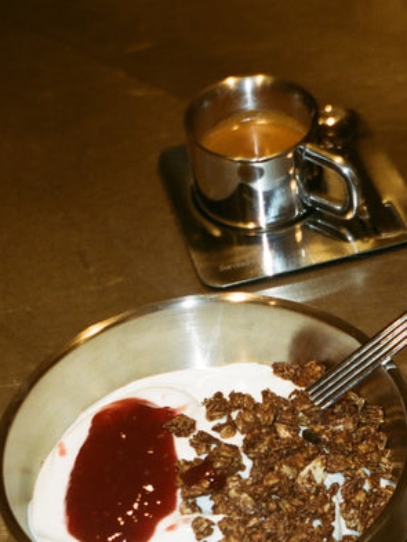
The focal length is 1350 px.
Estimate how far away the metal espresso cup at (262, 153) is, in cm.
59.3
